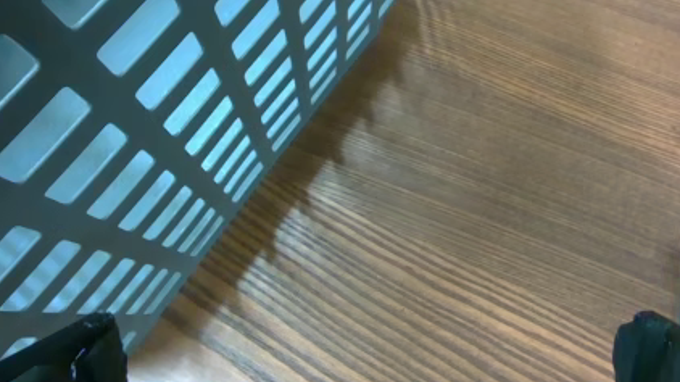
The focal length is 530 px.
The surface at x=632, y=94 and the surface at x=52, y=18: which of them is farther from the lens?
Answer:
the surface at x=632, y=94
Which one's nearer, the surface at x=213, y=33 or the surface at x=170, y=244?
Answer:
the surface at x=213, y=33
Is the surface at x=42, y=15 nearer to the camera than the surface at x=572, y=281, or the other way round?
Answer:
the surface at x=42, y=15
